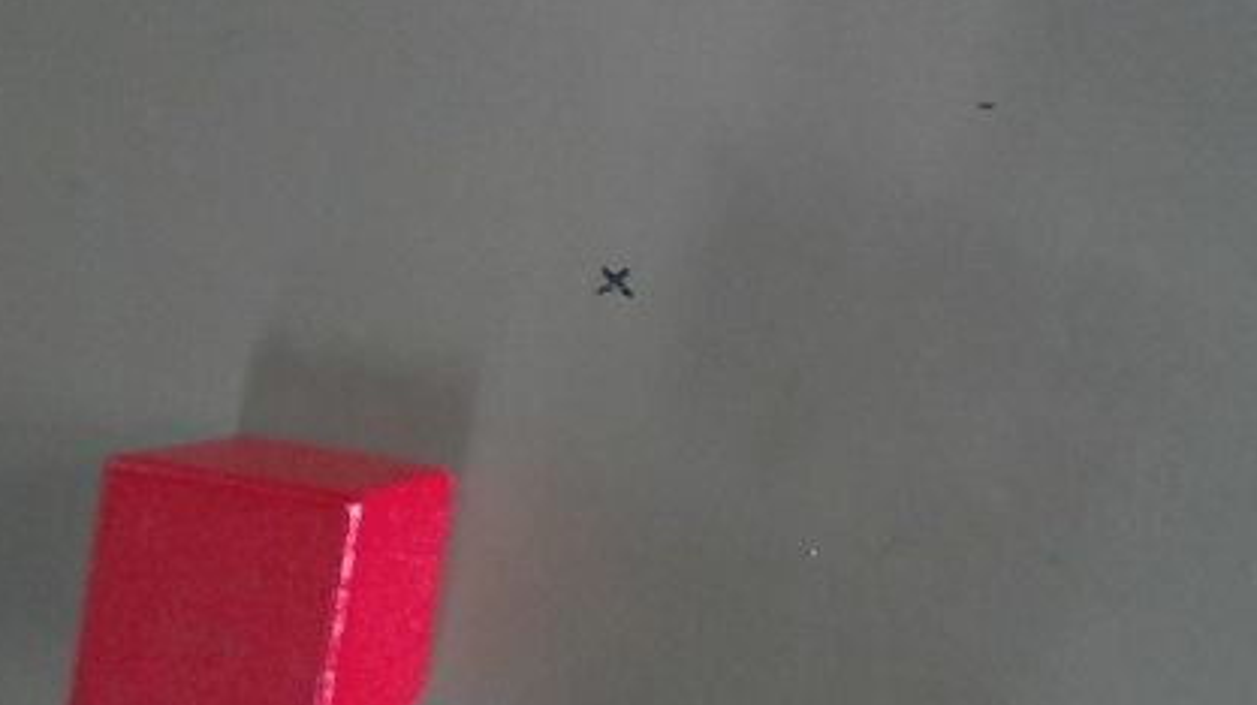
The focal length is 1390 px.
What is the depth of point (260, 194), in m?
0.305
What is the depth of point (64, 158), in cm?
31.2
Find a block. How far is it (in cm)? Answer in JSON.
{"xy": [257, 622], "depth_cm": 24.4}
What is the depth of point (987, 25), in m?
0.287
